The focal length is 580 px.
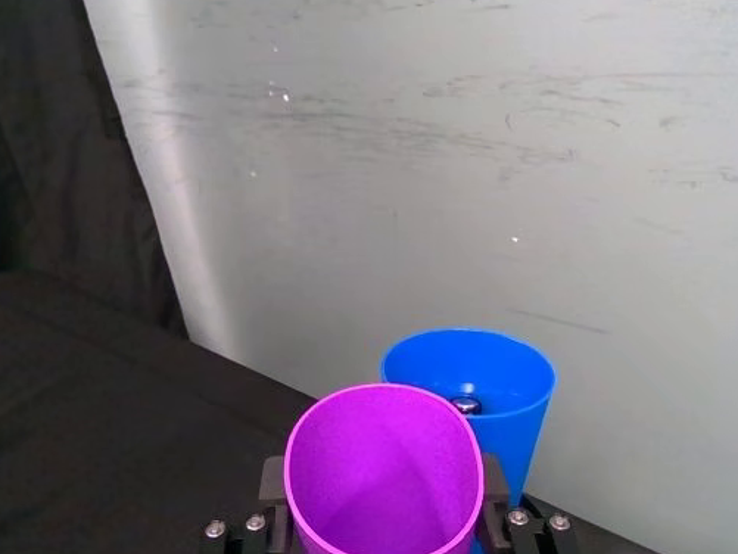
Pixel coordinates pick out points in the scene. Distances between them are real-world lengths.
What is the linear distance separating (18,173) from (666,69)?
0.796 metres

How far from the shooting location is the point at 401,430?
0.167 meters

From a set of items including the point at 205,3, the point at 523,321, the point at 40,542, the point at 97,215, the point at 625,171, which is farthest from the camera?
the point at 97,215

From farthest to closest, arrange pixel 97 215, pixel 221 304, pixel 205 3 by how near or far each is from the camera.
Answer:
pixel 221 304
pixel 97 215
pixel 205 3

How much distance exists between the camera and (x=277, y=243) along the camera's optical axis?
2.919 feet

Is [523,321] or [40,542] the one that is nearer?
[40,542]

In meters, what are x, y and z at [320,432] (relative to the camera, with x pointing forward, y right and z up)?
(0.162, -0.014, -0.044)

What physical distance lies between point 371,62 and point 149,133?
0.473 m

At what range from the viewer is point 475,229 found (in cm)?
67.7

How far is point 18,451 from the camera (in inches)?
17.54

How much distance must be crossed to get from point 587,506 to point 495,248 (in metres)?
0.367

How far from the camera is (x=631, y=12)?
501mm

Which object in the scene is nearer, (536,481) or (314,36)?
(314,36)

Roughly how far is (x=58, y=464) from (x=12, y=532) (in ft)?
0.205

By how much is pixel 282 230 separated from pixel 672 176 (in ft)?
1.731

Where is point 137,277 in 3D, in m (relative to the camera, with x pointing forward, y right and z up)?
(0.920, -0.375, -0.001)

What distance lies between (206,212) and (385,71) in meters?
0.439

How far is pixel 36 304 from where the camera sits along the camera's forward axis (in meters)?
0.673

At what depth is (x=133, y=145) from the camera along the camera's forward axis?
96.9cm

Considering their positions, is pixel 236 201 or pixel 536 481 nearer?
pixel 536 481

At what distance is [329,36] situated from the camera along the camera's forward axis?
682 mm

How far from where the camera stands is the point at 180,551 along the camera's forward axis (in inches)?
14.07

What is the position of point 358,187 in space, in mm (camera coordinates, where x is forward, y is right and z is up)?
(752, -14, 115)
